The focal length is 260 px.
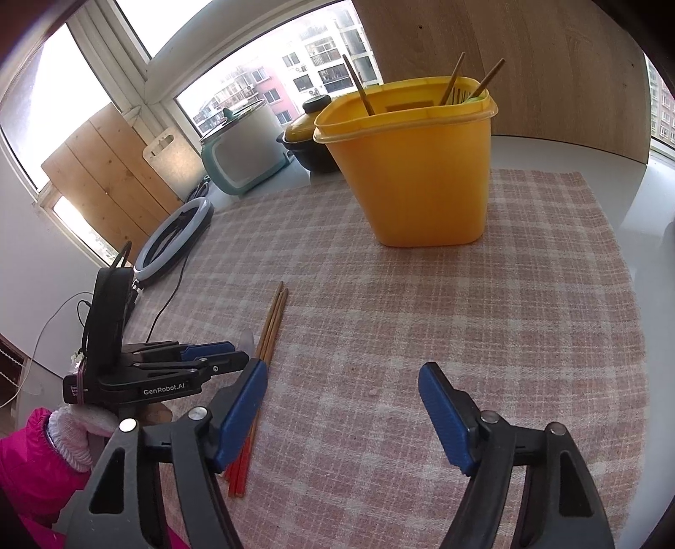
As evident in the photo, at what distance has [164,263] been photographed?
423 millimetres

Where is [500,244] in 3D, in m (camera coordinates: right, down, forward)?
(0.157, -0.047, 0.217)

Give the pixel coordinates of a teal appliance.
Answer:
(244, 148)

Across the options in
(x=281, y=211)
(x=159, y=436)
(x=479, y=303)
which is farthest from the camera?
(x=281, y=211)

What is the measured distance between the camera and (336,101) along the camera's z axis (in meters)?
0.20

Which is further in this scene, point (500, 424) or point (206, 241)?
point (206, 241)

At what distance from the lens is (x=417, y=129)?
13.7 cm

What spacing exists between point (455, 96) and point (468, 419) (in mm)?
261

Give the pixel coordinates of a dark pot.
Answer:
[310, 135]

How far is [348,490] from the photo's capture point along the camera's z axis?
0.497 feet

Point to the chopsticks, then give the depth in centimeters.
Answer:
[270,330], 25.9 centimeters

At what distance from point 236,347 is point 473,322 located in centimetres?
24.0

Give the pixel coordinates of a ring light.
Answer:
(175,236)

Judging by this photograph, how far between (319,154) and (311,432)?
1.235ft

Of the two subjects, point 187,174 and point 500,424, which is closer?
point 500,424

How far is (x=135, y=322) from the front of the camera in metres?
0.41

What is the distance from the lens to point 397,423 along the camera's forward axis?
0.558ft

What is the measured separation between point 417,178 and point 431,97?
0.376 feet

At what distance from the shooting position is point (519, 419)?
134 mm

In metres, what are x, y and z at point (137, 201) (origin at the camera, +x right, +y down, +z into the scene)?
(-0.546, -0.246, 0.509)

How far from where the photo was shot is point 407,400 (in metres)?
0.18

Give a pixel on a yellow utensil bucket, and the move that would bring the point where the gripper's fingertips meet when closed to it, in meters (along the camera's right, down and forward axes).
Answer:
[414, 168], offset (0.052, -0.126, 0.038)
